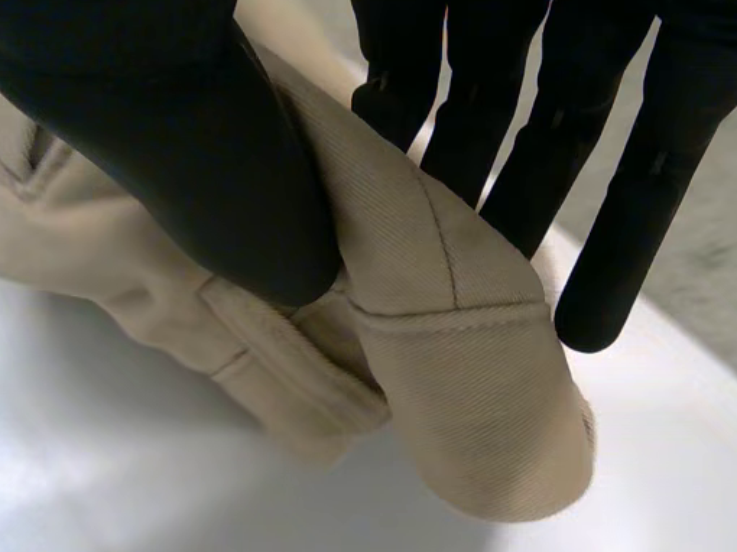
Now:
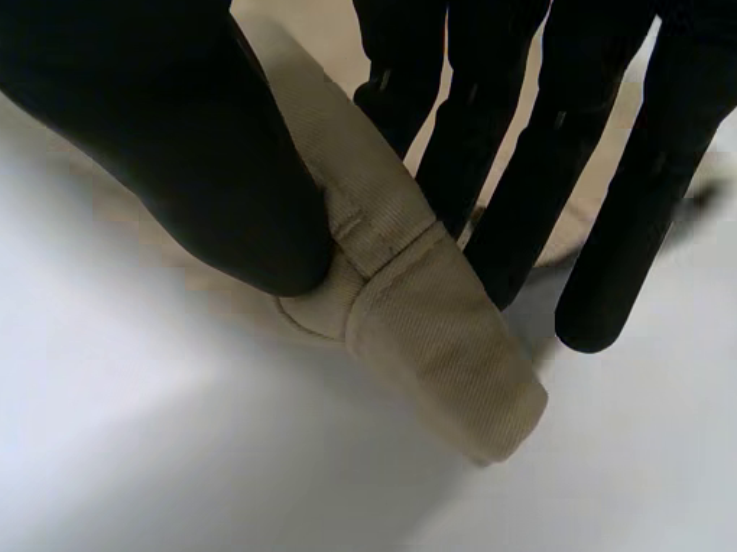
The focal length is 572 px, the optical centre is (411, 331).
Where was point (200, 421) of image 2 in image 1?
out of view
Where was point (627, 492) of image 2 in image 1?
out of view
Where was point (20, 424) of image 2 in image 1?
out of view
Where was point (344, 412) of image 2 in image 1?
out of view
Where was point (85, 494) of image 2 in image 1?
out of view
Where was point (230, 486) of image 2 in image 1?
out of view
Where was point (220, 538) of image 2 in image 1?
out of view
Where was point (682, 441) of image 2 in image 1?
out of view
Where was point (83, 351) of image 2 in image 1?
out of view
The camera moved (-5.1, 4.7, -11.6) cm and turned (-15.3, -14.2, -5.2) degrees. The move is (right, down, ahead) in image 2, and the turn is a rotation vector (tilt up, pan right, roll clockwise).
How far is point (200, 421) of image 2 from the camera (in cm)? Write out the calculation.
In image 1: out of view, so can't triangulate
Estimated depth: about 19.3 cm
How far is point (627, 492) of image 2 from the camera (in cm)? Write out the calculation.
In image 1: out of view, so can't triangulate
Estimated depth: about 24.9 cm
